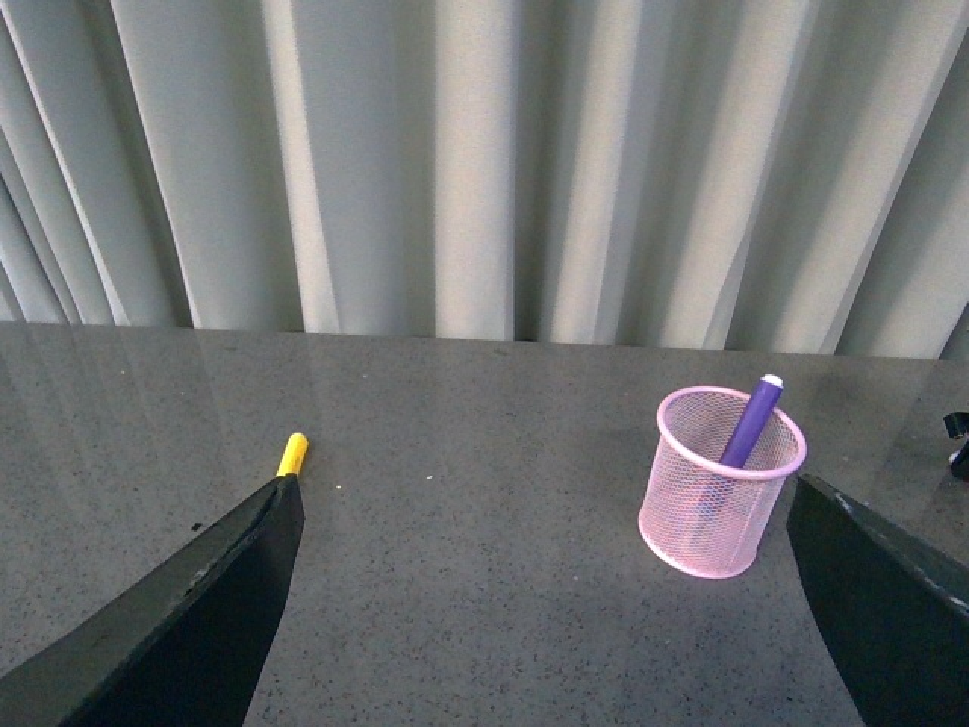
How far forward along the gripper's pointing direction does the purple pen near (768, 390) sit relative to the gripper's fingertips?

0.249m

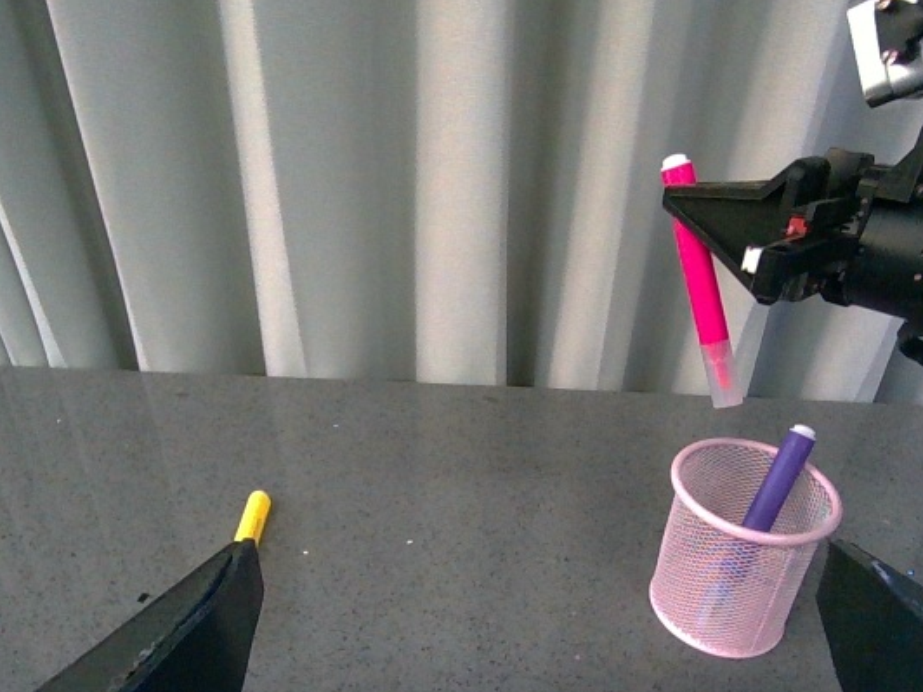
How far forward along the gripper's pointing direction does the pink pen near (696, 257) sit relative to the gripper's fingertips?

0.245m

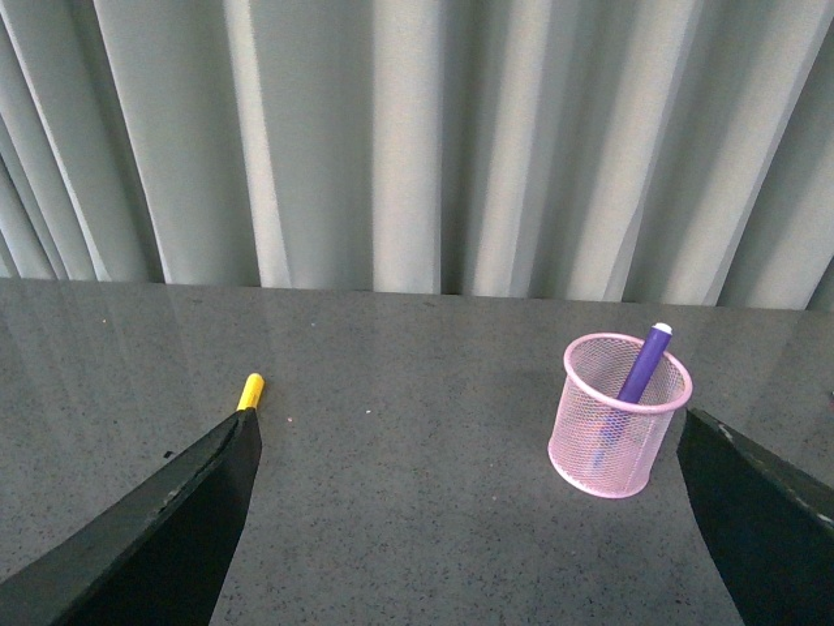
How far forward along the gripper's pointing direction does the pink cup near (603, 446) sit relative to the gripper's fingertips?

0.199m

